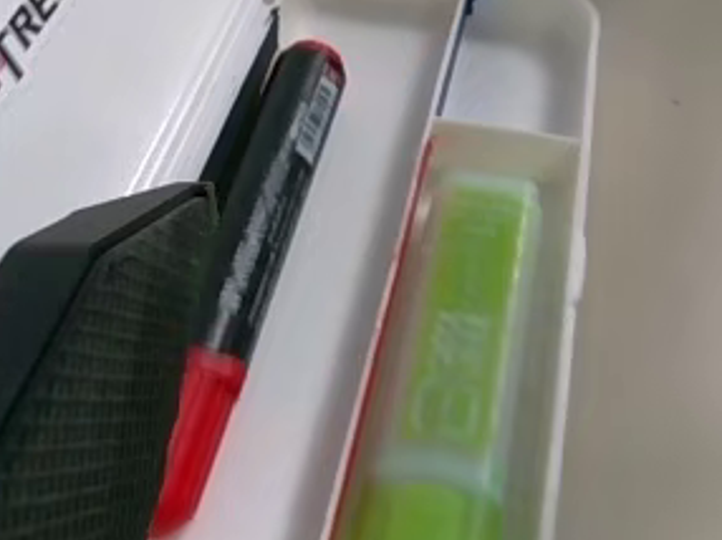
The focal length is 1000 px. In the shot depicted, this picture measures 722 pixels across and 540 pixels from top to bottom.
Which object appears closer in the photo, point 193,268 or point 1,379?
point 1,379

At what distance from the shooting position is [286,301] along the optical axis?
0.706 feet

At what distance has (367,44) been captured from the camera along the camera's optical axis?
260 millimetres

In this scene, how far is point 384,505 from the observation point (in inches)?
6.79

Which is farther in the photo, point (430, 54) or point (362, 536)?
point (430, 54)

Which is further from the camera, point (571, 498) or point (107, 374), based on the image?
point (571, 498)

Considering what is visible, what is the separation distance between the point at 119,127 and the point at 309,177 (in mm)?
42

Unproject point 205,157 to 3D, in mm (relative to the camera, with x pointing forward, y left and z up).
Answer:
(223, 34, 25)

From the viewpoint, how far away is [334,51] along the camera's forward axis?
0.791 ft

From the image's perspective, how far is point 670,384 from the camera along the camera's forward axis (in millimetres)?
205

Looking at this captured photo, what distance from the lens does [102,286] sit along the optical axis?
0.256ft

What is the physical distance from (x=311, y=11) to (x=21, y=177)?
0.102 meters

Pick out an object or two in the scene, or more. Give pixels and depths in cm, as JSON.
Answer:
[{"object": "red marker", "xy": [248, 283], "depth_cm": 20.3}, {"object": "green marker", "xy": [445, 498], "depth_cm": 17.2}]

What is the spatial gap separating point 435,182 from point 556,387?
0.196ft

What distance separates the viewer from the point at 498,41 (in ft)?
0.840

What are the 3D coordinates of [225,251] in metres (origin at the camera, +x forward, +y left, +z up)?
(0.206, 0.027, 0.004)

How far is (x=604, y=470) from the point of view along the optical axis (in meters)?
0.195

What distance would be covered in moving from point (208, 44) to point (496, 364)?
0.108m
